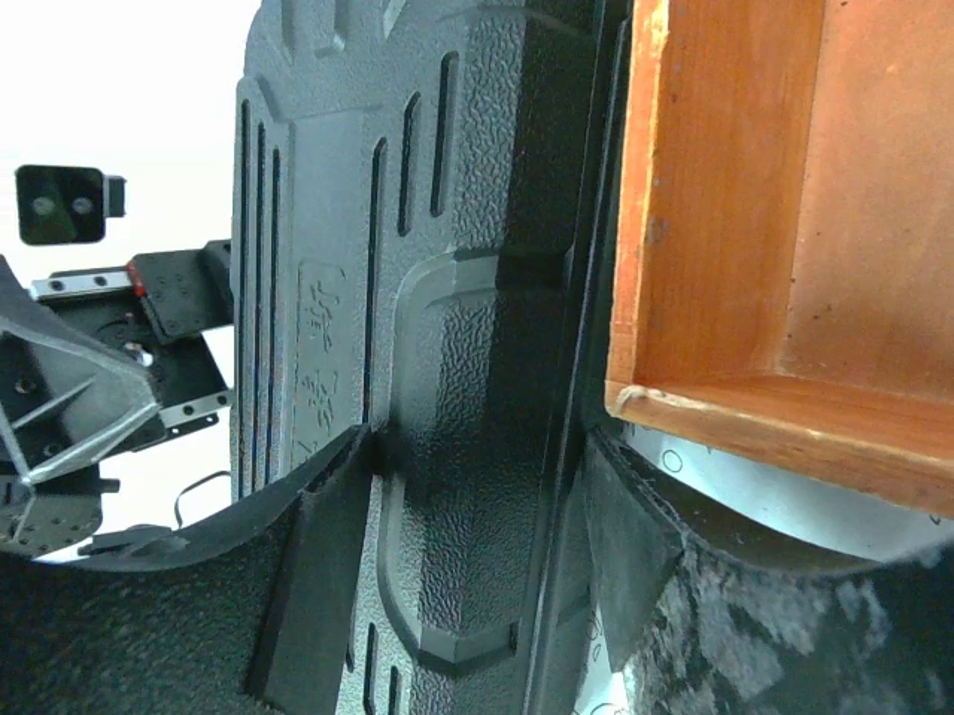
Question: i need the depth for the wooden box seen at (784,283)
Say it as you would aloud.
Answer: Twelve centimetres.

